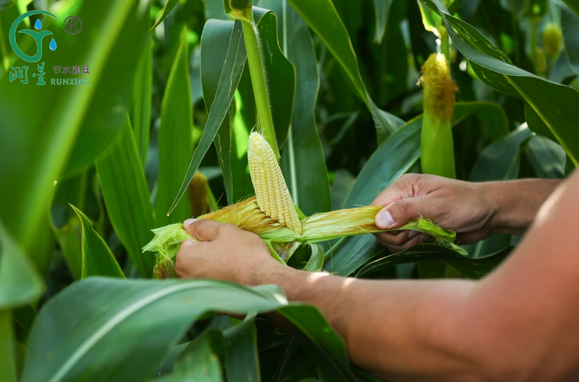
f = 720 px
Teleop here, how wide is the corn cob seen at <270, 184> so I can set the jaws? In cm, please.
3.9 centimetres.
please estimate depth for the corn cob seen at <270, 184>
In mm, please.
923 millimetres.
